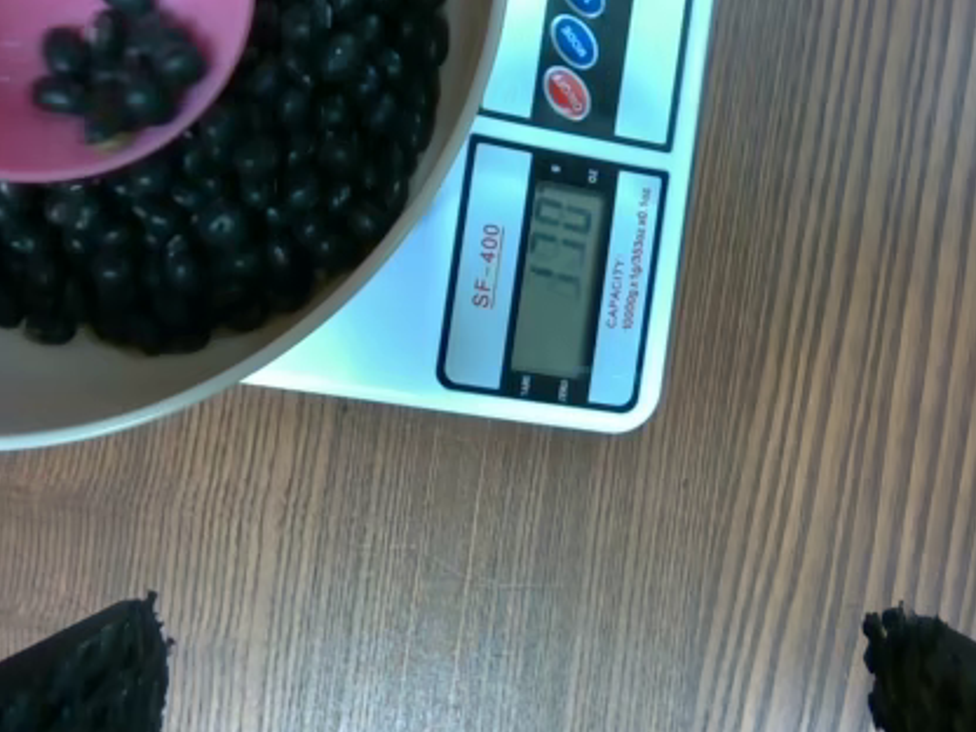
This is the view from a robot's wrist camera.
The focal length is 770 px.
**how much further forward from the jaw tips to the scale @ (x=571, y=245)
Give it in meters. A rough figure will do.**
The approach depth from the fingertips to the scale @ (x=571, y=245) is about 0.13m.

